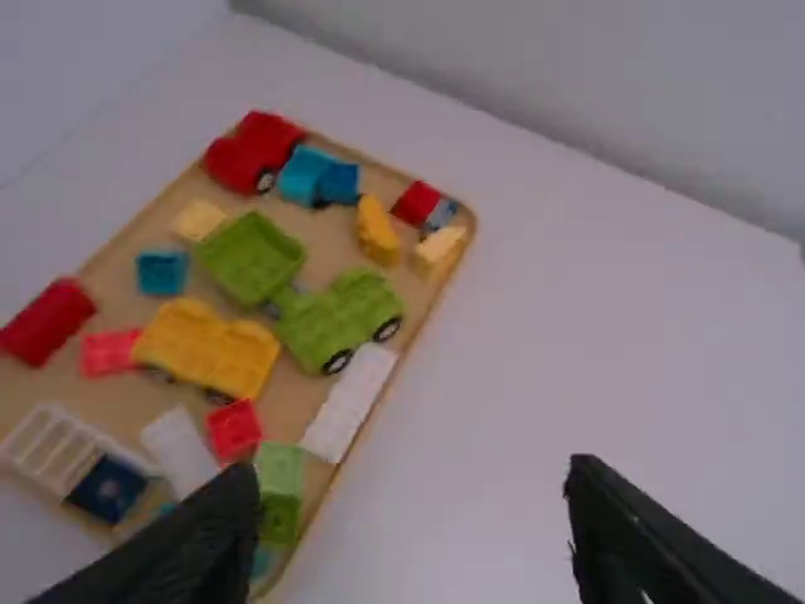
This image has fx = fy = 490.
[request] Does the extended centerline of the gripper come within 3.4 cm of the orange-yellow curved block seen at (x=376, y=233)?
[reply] nope
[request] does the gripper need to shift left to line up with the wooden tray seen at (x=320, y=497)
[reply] yep
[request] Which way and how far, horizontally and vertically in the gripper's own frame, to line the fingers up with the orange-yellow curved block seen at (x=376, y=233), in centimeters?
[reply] left by 3.2 cm; down by 5.5 cm
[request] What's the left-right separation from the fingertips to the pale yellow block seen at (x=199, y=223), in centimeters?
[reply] left by 18.2 cm
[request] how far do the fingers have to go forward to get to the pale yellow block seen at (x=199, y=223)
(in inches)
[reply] 13.2 in
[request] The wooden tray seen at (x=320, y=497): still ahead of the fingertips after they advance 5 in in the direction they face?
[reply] yep
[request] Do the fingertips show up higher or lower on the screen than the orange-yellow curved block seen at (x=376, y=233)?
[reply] lower
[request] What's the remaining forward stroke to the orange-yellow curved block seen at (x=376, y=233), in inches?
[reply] 13.1 in
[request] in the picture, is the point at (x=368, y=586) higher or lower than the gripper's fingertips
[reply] lower
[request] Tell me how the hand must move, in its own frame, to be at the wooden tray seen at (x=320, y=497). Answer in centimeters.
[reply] left by 6.4 cm; down by 19.1 cm; forward by 17.2 cm
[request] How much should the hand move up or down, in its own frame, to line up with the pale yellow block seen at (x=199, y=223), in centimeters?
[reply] down by 4.7 cm
